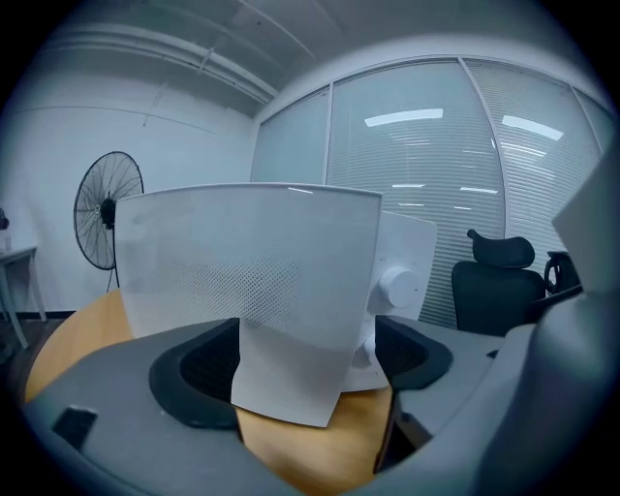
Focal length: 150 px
What's the camera's distance to the spot @ x=251, y=262, in cm?
=> 8.8 cm.
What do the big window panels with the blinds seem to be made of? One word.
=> Glass
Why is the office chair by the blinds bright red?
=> It isn't red, the chair by the blinds is black.
Depth of the surface at x=436, y=219 from the viewer, in cm?
=> 59.2 cm.
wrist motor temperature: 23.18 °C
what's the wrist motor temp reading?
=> 23.18 °C
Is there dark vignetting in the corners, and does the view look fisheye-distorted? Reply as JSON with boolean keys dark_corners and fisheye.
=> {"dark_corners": true, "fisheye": true}
